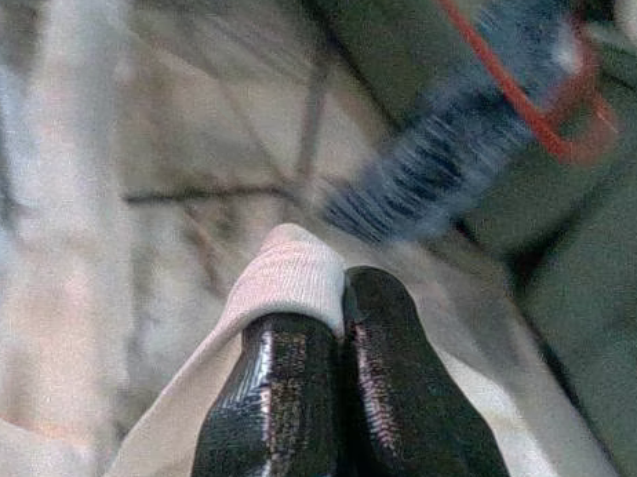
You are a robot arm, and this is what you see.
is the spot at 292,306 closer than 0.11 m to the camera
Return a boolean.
true

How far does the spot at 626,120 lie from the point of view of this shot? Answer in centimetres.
90.8 cm

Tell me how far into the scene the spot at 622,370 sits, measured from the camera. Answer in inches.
37.3 in

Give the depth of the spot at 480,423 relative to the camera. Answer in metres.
0.064 m

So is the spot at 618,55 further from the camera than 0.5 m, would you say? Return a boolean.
true

